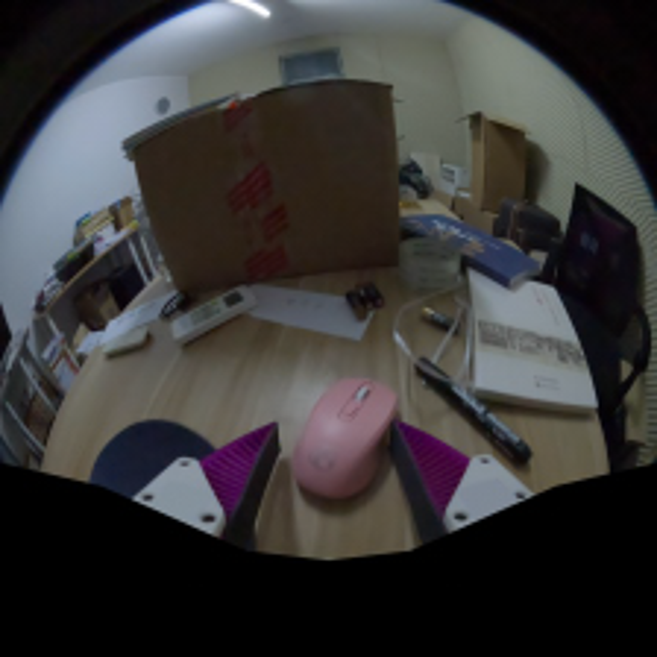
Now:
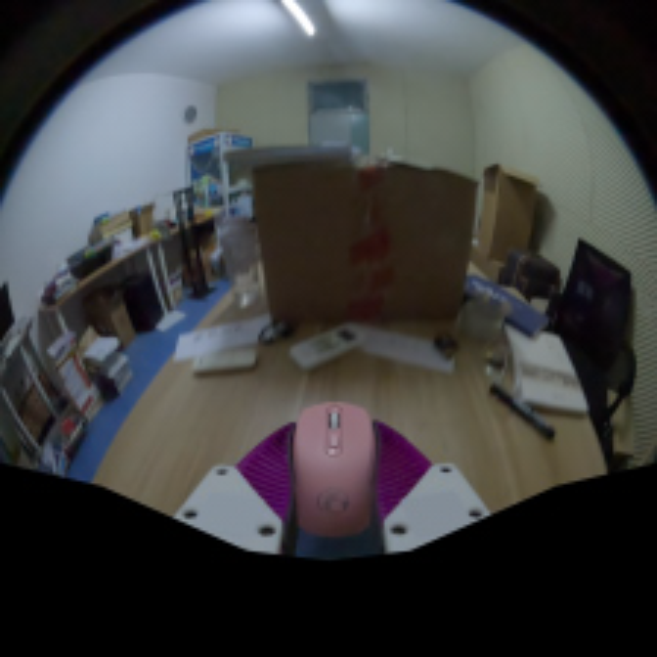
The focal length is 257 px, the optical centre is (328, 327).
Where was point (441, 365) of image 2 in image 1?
[347, 328]
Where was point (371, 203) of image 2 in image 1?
[240, 140]
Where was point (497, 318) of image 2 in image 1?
[448, 258]
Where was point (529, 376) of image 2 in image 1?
[493, 345]
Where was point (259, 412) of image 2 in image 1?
[131, 391]
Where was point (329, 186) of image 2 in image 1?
[195, 138]
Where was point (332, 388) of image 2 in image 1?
[197, 364]
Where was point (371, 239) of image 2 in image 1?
[248, 179]
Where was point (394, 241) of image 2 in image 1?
[278, 176]
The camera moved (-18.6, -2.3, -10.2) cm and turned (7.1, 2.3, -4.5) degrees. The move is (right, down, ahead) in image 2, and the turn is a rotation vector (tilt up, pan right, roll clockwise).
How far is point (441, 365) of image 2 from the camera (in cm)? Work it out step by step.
Same point in image 1: (347, 328)
Lens distortion: too large to triangulate
Estimated depth ≈ 40.9 cm
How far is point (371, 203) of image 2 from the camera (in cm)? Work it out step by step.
Same point in image 1: (240, 140)
Lens distortion: too large to triangulate
Estimated depth ≈ 39.7 cm
